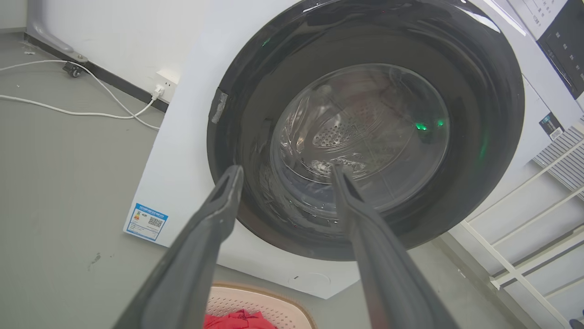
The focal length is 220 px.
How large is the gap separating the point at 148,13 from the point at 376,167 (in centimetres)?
94.3

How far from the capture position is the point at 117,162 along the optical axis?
2.272 feet

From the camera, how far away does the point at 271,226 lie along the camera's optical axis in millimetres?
457

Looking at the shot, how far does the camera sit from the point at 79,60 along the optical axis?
2.795 feet

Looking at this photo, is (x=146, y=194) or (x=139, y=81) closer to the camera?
(x=146, y=194)

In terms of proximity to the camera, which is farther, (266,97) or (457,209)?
(457,209)

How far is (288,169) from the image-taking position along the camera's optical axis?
1.478 ft

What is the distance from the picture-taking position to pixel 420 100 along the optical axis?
35.6 cm

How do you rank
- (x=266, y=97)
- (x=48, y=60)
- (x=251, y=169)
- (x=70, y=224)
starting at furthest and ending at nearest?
(x=48, y=60) → (x=70, y=224) → (x=251, y=169) → (x=266, y=97)

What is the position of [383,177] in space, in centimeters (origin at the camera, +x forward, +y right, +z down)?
(47.5, 19.4, 4.3)

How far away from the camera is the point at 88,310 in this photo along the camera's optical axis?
408 mm

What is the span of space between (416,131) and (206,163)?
1.261 feet

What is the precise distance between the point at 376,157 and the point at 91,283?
646 mm

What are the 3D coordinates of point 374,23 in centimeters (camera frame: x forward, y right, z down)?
(27.6, 10.4, -16.9)

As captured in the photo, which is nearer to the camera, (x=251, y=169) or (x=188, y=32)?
(x=251, y=169)

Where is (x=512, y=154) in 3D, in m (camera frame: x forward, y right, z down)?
(0.350, 0.360, -0.006)

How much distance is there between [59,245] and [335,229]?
0.596 meters

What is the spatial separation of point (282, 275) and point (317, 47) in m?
0.582

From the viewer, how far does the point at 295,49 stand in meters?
0.290

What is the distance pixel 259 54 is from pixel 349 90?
165mm

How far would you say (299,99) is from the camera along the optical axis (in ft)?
1.198

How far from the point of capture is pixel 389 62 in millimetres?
310

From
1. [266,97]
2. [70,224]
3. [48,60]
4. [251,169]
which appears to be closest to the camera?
[266,97]
